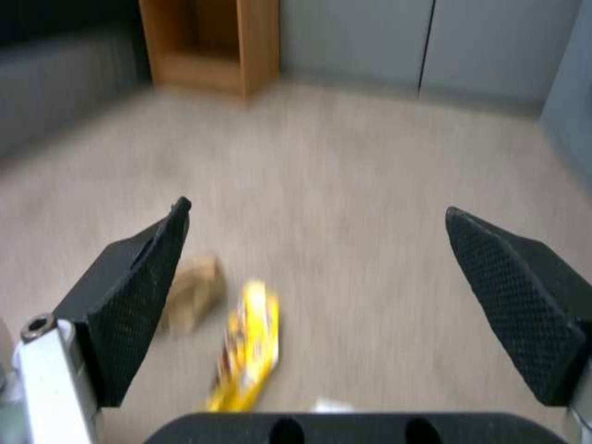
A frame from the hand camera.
A string stretched from pixel 343,53 to pixel 287,343 would measure 96 cm.
Going straight from pixel 357,349 to pixel 213,266 covers 23 cm.
The range from the camera to pixel 287,343 is 41 cm.
Measured from the camera, pixel 343,53 is 114 cm away.
Straight-line distance, pixel 393,381 to pixel 468,322: 14 cm.
Depth-wise, pixel 219,42 exceeds pixel 357,349 by 80 cm.
Looking at pixel 393,381 and pixel 213,266, the camera sits closer to pixel 393,381.
From the viewpoint of this photo, pixel 468,322 is 43 cm away.
